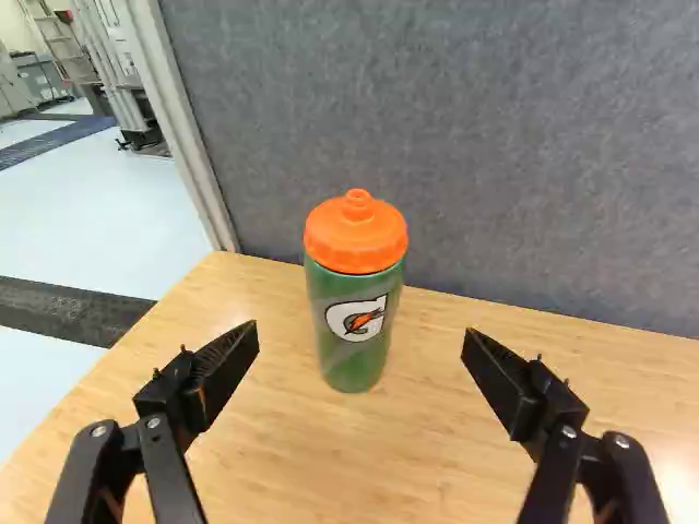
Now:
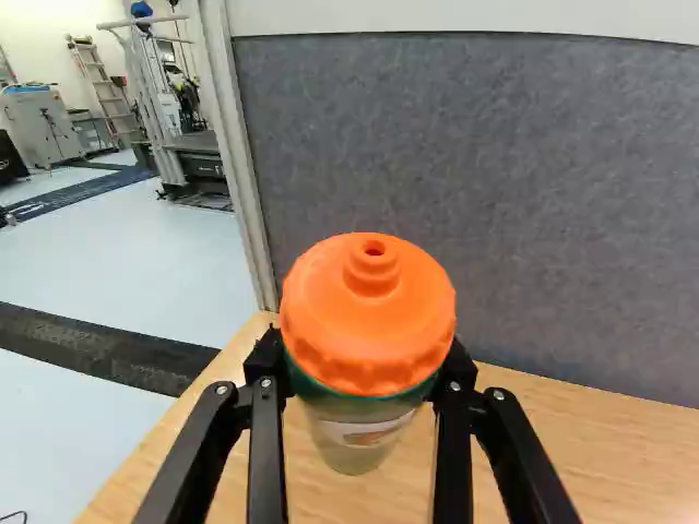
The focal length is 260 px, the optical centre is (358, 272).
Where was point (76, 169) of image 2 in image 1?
[30, 122]
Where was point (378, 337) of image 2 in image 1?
moved
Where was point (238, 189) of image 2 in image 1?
[149, 65]
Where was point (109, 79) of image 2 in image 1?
[53, 14]
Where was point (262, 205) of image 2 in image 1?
[190, 94]
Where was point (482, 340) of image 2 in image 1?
[486, 276]
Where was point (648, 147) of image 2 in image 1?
out of view
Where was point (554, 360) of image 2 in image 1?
[570, 295]
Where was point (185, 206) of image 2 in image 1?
[149, 157]
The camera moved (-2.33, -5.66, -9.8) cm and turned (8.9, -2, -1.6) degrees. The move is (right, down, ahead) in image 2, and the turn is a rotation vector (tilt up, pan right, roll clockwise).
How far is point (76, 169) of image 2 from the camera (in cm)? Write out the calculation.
In image 1: (30, 122)
Lens distortion: too large to triangulate
Estimated depth ≈ 400.1 cm
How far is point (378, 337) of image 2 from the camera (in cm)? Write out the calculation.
In image 1: it moved, so can't triangulate
Estimated depth ≈ 8.4 cm
